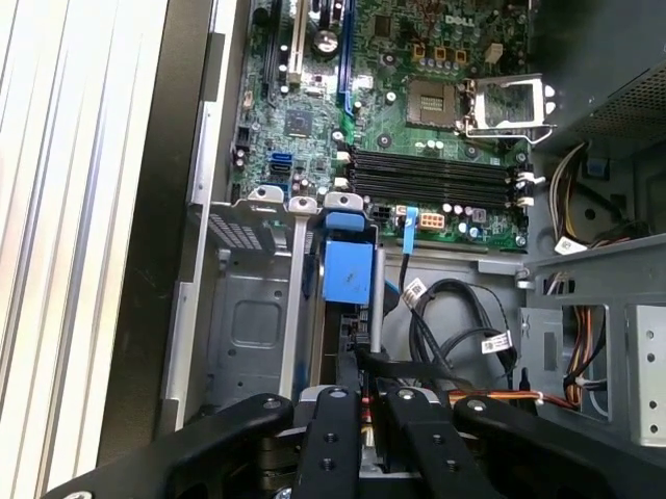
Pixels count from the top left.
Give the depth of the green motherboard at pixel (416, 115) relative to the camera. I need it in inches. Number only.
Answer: 13.7
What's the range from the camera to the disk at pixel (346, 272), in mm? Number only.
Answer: 180
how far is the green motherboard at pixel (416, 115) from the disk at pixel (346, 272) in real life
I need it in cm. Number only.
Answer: 22.0
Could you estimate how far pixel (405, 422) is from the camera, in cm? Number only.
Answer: 10.0
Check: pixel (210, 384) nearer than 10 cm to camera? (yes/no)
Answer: No.
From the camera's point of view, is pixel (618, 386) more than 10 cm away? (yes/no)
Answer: Yes.
